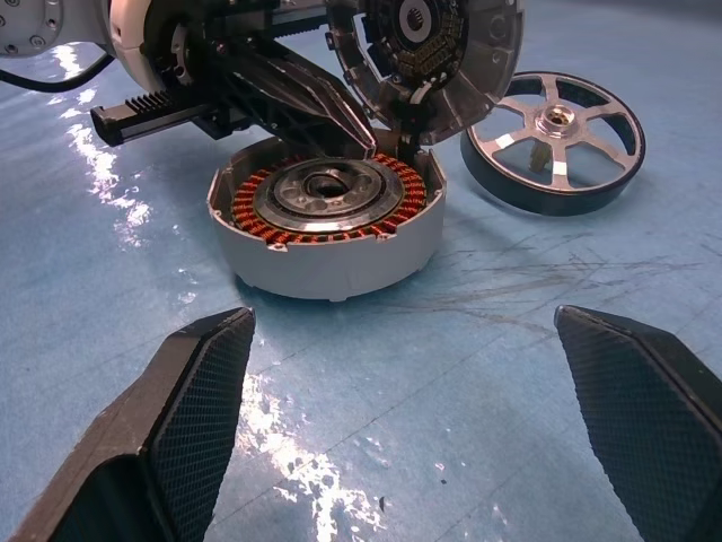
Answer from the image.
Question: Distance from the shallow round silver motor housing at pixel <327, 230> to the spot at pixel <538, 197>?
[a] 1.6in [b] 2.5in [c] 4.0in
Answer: [c]

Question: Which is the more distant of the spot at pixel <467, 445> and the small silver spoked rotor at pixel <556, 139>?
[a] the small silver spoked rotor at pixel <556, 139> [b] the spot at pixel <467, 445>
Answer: [a]

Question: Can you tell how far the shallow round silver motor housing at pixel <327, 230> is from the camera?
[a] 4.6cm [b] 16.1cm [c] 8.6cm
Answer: [b]

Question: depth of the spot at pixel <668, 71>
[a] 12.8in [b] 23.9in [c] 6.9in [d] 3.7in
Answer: [a]

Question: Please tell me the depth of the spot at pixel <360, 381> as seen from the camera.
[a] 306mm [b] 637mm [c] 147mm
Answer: [c]

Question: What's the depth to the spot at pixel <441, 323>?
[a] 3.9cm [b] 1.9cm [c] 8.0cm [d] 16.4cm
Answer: [d]

